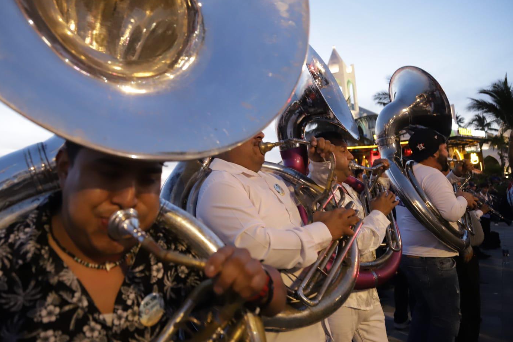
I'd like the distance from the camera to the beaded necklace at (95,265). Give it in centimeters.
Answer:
98.7 cm
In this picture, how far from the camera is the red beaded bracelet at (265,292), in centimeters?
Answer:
94.6 cm
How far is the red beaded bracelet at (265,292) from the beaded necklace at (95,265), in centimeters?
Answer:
32.8 cm
